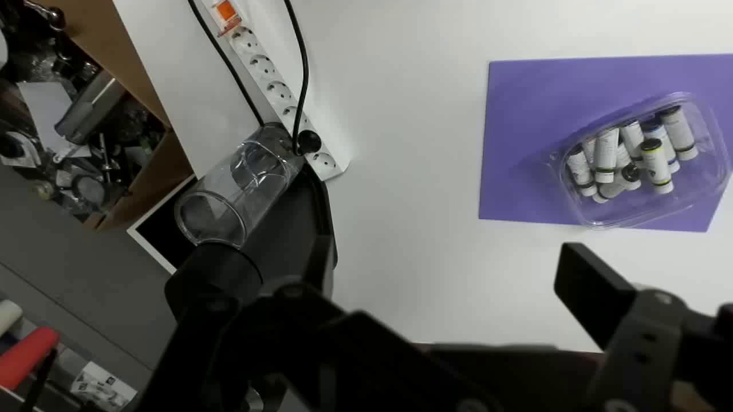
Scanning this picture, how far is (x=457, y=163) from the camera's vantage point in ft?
2.167

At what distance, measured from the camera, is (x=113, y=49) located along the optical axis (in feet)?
3.933

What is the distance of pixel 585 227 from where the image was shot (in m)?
0.670

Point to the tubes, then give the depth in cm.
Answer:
(655, 166), 54.7 cm

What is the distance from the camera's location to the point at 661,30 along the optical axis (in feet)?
1.650

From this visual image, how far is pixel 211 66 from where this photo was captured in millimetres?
669

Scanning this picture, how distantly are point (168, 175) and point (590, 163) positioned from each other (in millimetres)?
1492

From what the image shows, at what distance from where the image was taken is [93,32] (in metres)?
1.182

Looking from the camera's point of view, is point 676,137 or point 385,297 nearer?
point 676,137

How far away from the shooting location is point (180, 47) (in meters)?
0.662

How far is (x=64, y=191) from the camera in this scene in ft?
5.148

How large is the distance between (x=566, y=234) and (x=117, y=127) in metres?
1.455

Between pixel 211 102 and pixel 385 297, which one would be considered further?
pixel 385 297

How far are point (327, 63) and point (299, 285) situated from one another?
0.558 metres

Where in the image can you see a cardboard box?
(143,85)

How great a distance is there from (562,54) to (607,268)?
1.618ft

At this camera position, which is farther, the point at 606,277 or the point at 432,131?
the point at 432,131

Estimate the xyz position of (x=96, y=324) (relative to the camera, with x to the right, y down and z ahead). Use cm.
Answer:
(-99.9, 42.6, 154.3)

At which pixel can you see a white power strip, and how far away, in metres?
(281, 94), 0.638 metres

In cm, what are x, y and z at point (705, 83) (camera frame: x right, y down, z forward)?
(41.7, -15.5, 52.2)
